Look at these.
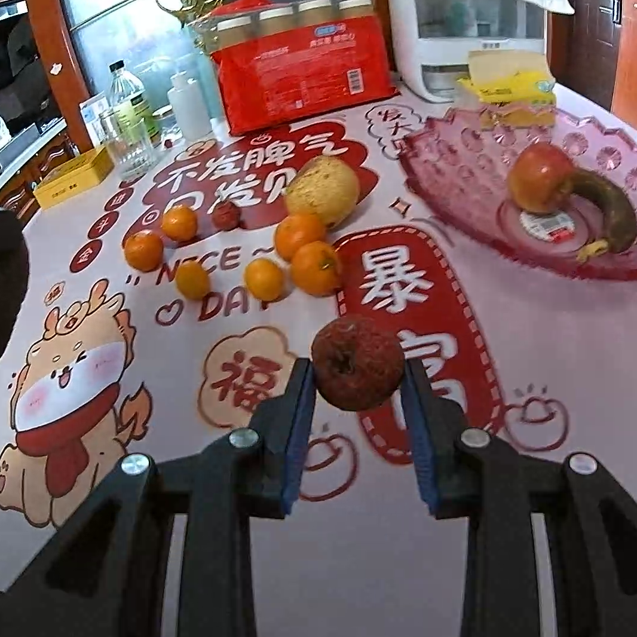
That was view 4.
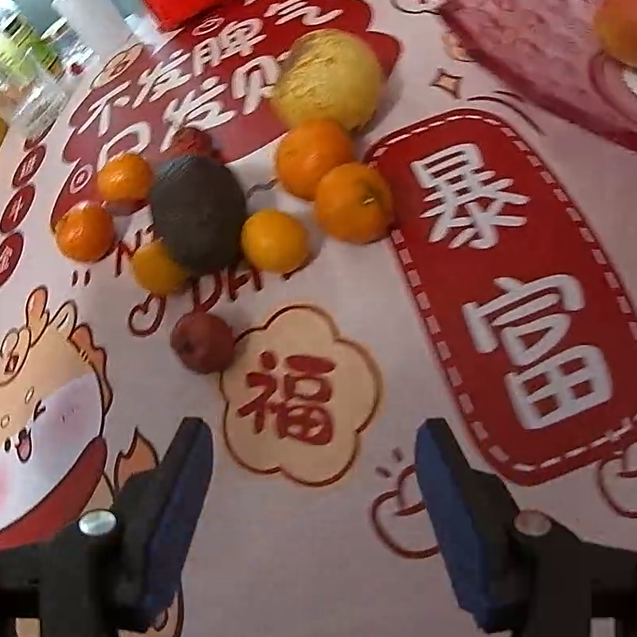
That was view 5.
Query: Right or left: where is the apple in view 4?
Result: right
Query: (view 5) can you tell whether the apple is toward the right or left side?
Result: left
